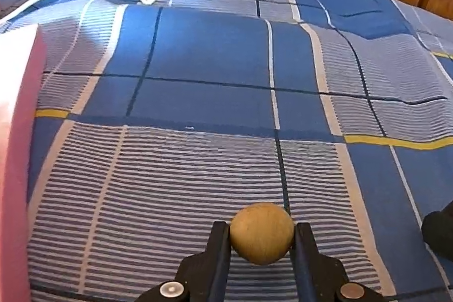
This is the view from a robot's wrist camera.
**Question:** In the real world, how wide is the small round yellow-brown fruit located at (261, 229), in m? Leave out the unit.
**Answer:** 0.024

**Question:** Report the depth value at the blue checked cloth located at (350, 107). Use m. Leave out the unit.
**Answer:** 0.223

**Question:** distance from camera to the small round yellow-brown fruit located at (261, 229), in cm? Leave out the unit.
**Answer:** 10.9

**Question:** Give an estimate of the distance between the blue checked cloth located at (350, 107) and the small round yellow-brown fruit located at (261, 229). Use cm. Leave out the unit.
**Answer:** 14.6

